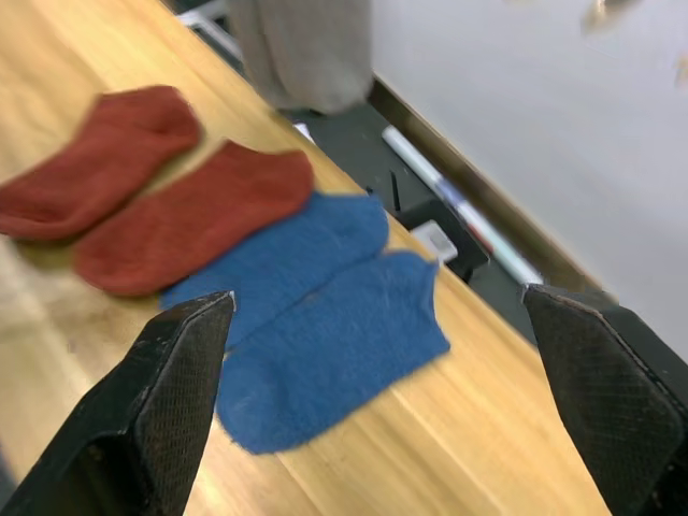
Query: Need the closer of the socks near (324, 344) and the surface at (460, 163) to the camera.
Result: The socks near (324, 344)
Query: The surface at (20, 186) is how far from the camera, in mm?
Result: 291 mm
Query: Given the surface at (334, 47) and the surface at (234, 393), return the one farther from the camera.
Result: The surface at (334, 47)
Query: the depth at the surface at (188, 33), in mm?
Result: 411 mm
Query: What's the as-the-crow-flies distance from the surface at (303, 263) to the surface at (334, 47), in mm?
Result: 154 mm
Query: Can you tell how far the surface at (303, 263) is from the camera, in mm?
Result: 298 mm
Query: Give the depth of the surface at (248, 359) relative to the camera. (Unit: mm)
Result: 262 mm
